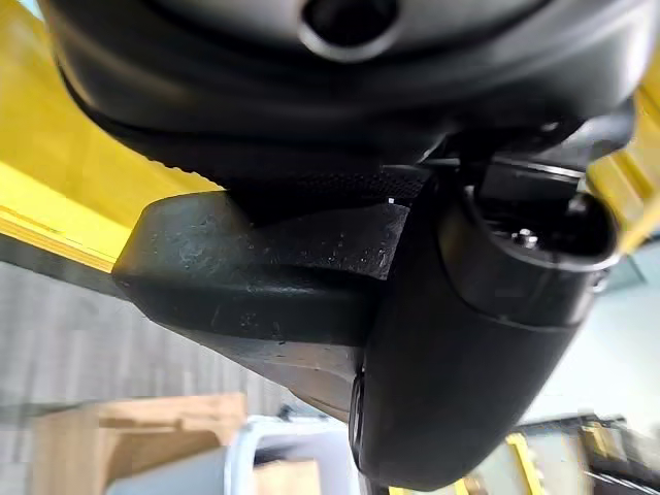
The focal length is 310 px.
What distance separates the spot at pixel (x=529, y=395) from the camera? Give it in mm.
Answer:
~71 millimeters
How much distance separates the camera from the spot at pixel (x=426, y=371)? Give it in mm.
Answer:
~73 millimeters
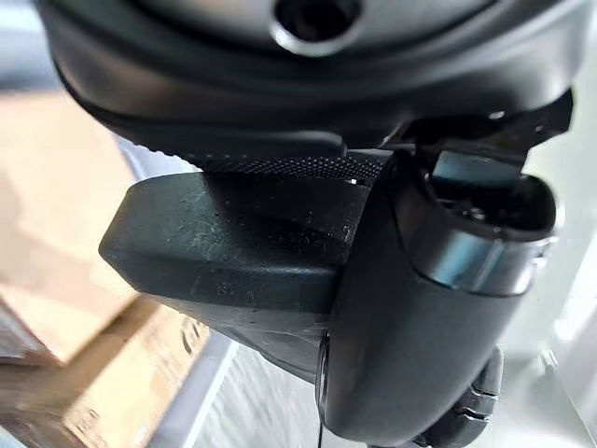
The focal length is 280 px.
What distance separates the spot at pixel (x=66, y=397) from the camera? Give it in mm.
Answer:
~321 millimeters
How much distance separates the camera from the spot at pixel (x=469, y=87)? Give it in mm.
Answer:
~47 millimeters
